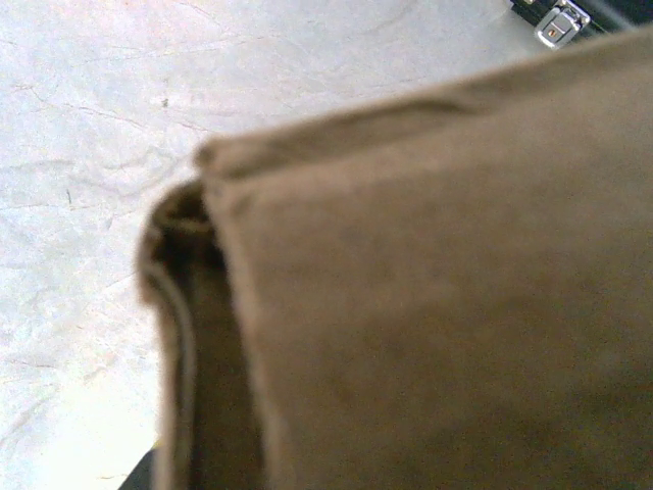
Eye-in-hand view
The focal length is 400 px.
In this picture, how far from the camera is the surface at [71, 36]?
=> 34.4 centimeters
From the camera, how far is the surface at [127, 314]?
=> 32.9 centimeters
From this vantage point, how far off is the surface at [43, 104]?
=> 34.2 centimeters
Need depth of the surface at [366, 88] from the camera.
=> 33.0 centimeters
